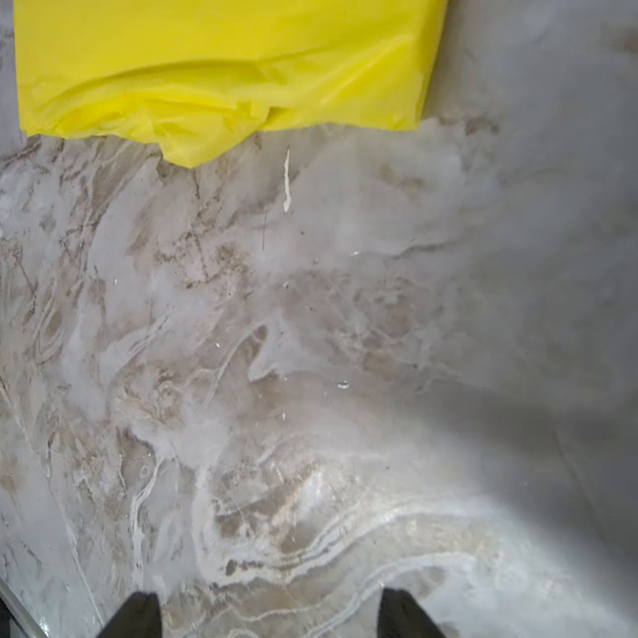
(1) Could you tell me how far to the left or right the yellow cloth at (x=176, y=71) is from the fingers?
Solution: left 3.5 cm
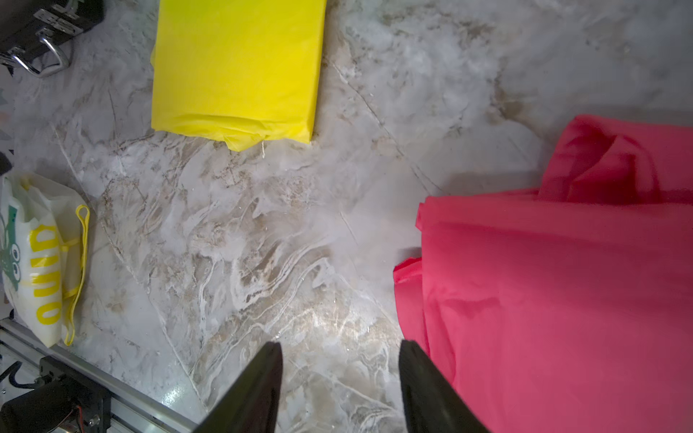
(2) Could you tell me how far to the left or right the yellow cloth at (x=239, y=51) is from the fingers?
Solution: left 10.4 cm
